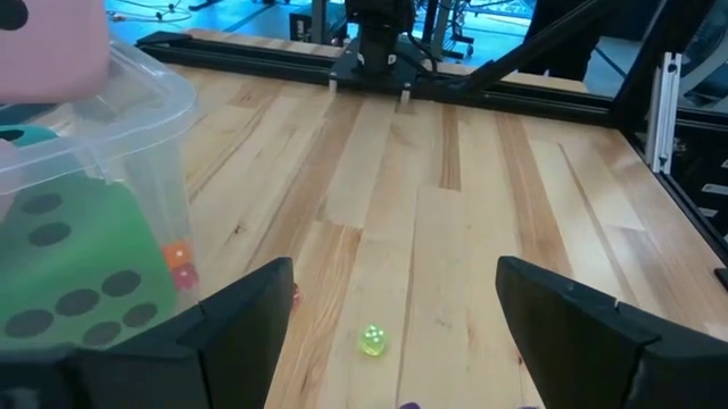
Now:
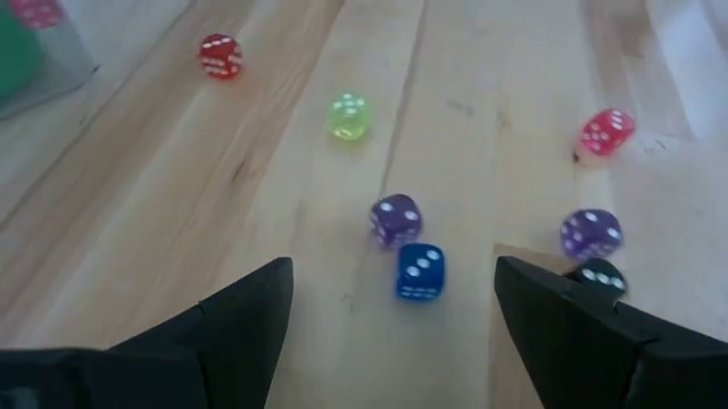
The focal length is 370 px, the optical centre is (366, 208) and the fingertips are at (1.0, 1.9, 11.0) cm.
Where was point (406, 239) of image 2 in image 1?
out of view
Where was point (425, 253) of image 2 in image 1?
out of view
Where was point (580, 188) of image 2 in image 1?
[524, 387]
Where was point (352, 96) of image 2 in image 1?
[375, 328]
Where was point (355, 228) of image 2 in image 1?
out of view
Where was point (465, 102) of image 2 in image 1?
[446, 320]
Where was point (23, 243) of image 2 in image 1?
out of view
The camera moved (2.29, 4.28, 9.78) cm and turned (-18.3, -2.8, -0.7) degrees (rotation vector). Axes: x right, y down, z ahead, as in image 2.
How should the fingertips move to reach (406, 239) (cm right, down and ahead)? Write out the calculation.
In image 1: out of view, so can't triangulate
Estimated depth ≈ 11.8 cm
Right of the camera = (x - centre x) · depth / focal length = (406 - 366) · 11.8 / 370 = 1.3 cm
Down from the camera = (y - centre y) · depth / focal length = (239 - 208) · 11.8 / 370 = 1.0 cm
From the fingertips = (right, down, depth) - fingertips = (1.3, 1.0, 11.8) - (1.0, 1.9, 11.0) = (0.3, -0.9, 0.8) cm
Between the fingers? maybe
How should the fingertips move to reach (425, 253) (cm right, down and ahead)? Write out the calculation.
In image 1: out of view, so can't triangulate
Estimated depth ≈ 11.0 cm
Right of the camera = (x - centre x) · depth / focal length = (425 - 366) · 11.0 / 370 = 1.8 cm
Down from the camera = (y - centre y) · depth / focal length = (253 - 208) · 11.0 / 370 = 1.3 cm
From the fingertips = (right, down, depth) - fingertips = (1.8, 1.3, 11.0) - (1.0, 1.9, 11.0) = (0.8, -0.6, 0.0) cm
Between the fingers? yes
